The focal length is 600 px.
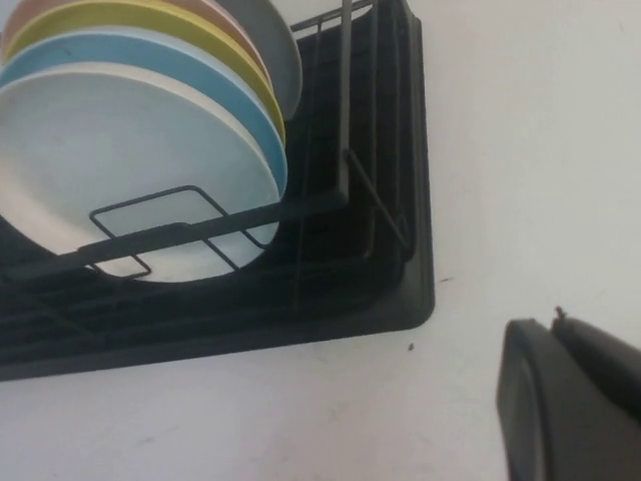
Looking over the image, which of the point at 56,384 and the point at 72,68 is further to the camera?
the point at 56,384

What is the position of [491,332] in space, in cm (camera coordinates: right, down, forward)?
(10.0, 4.7, 33.9)

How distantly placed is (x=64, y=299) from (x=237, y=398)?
0.573ft

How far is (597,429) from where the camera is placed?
75mm

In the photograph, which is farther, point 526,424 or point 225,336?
point 225,336

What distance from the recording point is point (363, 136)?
1.328 ft

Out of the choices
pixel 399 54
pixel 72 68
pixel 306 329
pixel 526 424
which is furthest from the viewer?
pixel 399 54

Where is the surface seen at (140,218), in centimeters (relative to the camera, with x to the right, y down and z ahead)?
(-11.4, -1.9, 40.3)

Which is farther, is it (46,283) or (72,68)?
(46,283)

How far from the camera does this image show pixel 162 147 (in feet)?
1.16

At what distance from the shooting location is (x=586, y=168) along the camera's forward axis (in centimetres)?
37.0

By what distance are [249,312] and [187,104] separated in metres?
0.13

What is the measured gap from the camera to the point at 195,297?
1.359 ft

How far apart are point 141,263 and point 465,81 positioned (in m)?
0.27

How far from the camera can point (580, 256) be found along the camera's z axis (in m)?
0.34

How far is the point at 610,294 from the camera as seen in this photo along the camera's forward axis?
32.3cm

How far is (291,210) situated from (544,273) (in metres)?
0.16

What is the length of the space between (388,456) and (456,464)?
0.119ft

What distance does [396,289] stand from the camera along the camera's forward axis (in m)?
0.34

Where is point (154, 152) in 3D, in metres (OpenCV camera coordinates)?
(-0.093, -0.056, 0.358)

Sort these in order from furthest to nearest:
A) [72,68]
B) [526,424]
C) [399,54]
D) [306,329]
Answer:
1. [399,54]
2. [306,329]
3. [72,68]
4. [526,424]

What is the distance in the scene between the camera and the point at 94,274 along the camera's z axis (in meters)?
0.47

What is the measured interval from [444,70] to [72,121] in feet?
0.91
